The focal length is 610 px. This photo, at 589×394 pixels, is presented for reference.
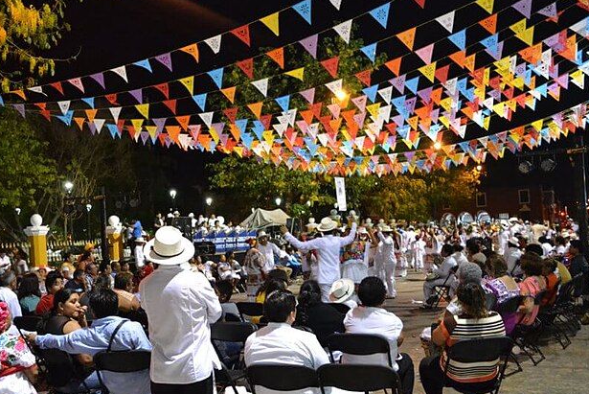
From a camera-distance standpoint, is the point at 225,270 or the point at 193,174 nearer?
the point at 225,270

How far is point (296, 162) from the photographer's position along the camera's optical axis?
2333 centimetres

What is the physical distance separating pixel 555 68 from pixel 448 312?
39.5 ft

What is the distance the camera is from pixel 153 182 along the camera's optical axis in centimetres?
4323

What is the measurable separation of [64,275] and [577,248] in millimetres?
9030

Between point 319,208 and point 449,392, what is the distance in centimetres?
2826

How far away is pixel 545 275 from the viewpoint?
7.81m

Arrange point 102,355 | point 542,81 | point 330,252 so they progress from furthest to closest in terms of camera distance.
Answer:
point 542,81
point 330,252
point 102,355

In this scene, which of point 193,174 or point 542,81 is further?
point 193,174

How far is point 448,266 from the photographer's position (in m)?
11.4

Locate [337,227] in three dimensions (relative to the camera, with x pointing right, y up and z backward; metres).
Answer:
(0.76, -0.54, -10.81)

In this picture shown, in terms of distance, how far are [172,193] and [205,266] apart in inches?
1023

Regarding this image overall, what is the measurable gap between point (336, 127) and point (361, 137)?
3888mm

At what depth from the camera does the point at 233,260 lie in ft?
56.1

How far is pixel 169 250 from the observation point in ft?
12.7

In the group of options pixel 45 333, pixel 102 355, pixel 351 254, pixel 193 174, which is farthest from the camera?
pixel 193 174

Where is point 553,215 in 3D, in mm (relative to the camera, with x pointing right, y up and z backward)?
(20178, -1447, -48735)

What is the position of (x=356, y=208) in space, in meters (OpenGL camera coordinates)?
(3.44, -0.65, -34.10)

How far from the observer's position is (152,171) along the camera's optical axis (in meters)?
43.4

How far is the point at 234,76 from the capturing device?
25.2m

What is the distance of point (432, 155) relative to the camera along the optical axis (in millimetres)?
24017

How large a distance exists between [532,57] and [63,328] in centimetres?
1156

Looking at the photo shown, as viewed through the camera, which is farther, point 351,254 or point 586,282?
point 351,254
